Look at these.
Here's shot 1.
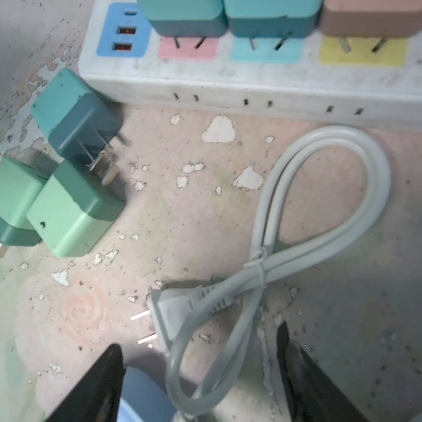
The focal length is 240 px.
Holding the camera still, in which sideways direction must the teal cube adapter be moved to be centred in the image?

right

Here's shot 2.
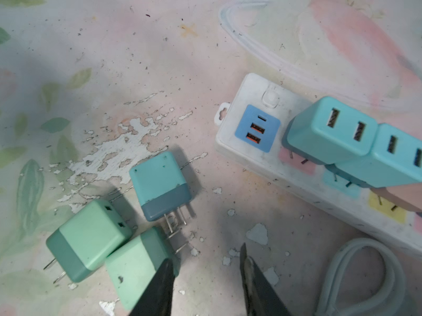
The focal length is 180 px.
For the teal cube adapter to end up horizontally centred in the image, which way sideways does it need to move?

left

